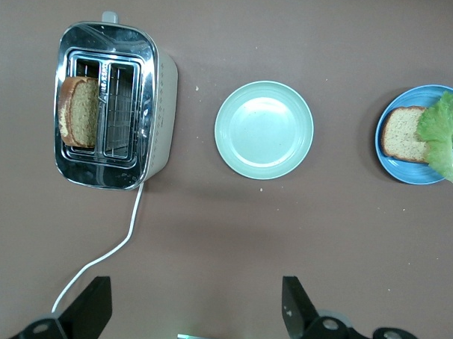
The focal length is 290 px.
how far up or down should you move the gripper, in its own frame, to line up on the toaster at (134, 72)?
185 mm up.
Check the distance from my fingertips to the bread slice at (78, 102).
349 mm.
How far in front of the end effector tip, along its axis, is the toaster at (134, 72)?
275 mm.
Say whether the arm needs to shift left or right to align with the toaster at (134, 72).
Left.
